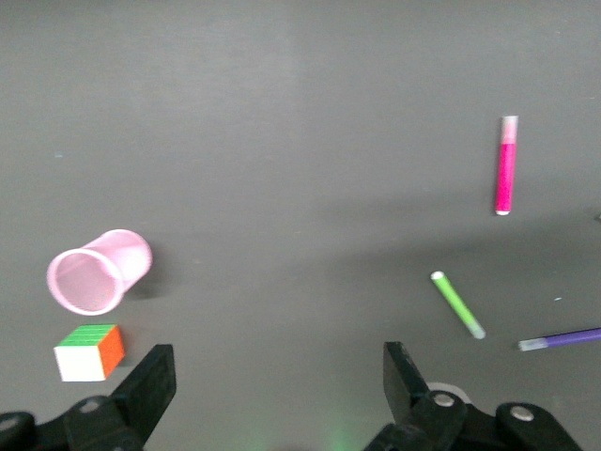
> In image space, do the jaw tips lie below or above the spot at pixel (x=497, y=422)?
The jaw tips appear above the spot at pixel (x=497, y=422) in the photo.
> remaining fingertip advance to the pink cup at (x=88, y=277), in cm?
About 33.9 centimeters.
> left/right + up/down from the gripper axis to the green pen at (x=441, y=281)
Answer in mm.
Shift 212 millimeters right and 45 millimeters down.
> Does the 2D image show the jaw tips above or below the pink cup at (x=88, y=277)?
The jaw tips appear below the pink cup at (x=88, y=277) in the 2D image.
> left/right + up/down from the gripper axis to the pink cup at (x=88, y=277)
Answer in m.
Shift 0.291 meters left and 0.035 meters down.
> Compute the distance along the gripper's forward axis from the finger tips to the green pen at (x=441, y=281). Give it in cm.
It's 36.3 centimeters.
